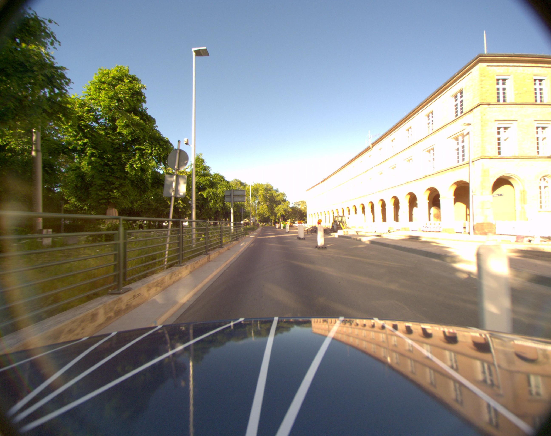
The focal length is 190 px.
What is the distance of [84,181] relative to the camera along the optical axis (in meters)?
17.1

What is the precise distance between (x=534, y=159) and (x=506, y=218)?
468cm

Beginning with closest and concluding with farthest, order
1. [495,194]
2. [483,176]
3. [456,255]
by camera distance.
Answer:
[456,255], [483,176], [495,194]

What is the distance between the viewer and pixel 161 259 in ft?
16.8

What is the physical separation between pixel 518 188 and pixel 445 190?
4266mm

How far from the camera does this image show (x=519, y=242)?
1048cm

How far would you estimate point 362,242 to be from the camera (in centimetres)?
1252

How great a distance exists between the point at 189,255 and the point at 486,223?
20.5 metres

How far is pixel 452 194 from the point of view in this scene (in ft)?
58.7

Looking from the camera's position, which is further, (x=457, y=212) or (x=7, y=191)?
(x=457, y=212)

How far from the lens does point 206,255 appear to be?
302 inches

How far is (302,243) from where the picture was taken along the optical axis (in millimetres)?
13846

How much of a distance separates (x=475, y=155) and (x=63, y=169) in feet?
101

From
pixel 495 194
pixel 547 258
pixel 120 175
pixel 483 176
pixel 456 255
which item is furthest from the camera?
pixel 495 194

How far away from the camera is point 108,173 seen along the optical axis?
11.7 m

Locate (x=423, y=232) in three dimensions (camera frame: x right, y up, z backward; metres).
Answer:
(15.89, -1.32, -20.85)

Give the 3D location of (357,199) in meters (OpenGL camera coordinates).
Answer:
(15.44, 3.89, -36.75)

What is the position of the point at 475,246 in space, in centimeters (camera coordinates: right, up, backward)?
(1205, -158, -1172)

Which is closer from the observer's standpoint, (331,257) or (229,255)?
(331,257)

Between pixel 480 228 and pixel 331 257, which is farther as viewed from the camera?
pixel 480 228

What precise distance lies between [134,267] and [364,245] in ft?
37.2

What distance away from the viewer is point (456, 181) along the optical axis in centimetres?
1696

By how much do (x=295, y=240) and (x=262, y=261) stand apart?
332 inches
